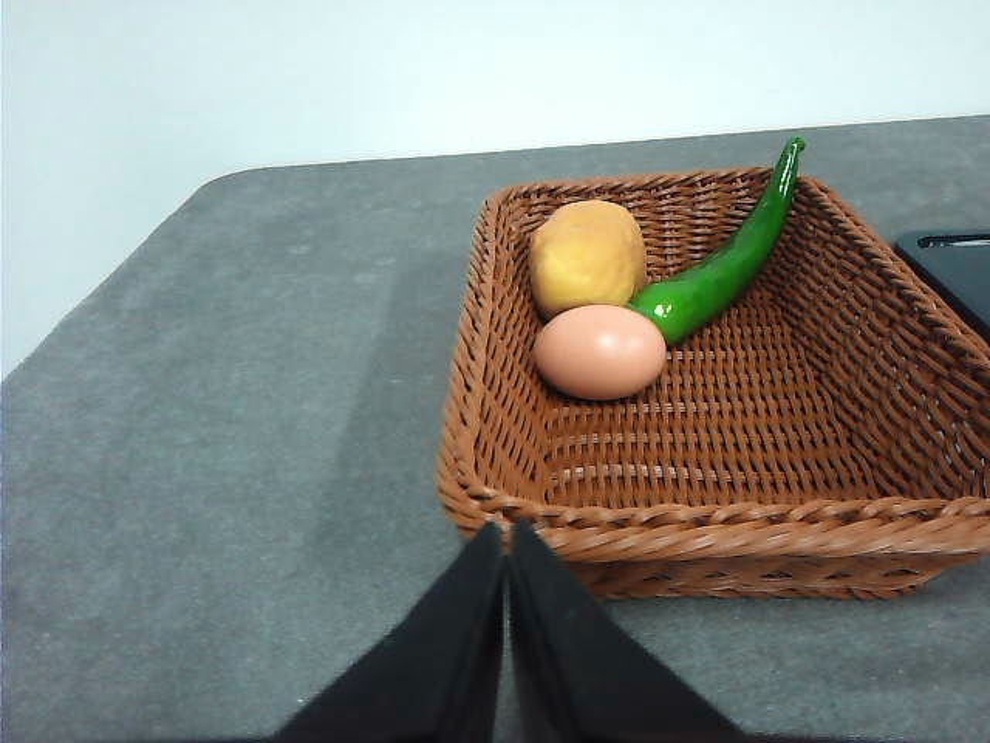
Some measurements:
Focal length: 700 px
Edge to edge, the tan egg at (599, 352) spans 5.9 cm.
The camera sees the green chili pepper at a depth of 34.9 cm.
